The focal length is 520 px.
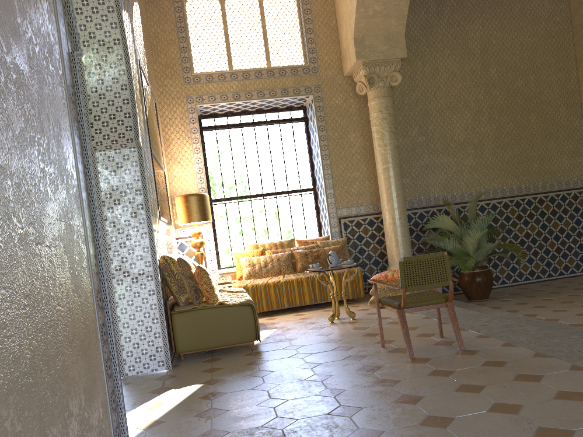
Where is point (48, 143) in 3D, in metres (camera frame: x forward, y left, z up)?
(2.87, 1.34, 0.41)

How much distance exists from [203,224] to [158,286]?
516cm

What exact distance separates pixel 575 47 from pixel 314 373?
12.4 metres

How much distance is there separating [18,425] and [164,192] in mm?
9233

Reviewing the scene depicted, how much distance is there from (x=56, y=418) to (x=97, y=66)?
19.0 feet

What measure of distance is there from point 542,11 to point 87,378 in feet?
48.3

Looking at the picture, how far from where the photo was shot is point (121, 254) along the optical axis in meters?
7.03

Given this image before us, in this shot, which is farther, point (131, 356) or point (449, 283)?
point (131, 356)

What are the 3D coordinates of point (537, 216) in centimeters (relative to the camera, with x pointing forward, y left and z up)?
(1345, -640, 6)

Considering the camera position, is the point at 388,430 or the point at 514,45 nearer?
the point at 388,430

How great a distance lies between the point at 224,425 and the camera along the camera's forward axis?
4.58m

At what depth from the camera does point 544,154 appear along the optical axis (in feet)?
44.5

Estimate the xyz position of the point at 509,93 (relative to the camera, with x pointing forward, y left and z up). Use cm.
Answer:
(1352, -563, 321)

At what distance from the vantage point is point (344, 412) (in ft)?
14.8

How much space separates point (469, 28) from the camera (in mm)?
13444

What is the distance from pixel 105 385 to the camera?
11.0 ft

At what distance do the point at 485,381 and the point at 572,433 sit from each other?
1.33 meters

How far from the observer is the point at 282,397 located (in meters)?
5.20

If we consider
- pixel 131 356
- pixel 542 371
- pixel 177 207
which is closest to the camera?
pixel 542 371

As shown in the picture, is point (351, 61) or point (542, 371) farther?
point (351, 61)

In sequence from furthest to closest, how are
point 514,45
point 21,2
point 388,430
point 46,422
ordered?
point 514,45
point 388,430
point 21,2
point 46,422

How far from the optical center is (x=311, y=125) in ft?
43.6

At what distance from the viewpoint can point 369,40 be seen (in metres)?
11.8
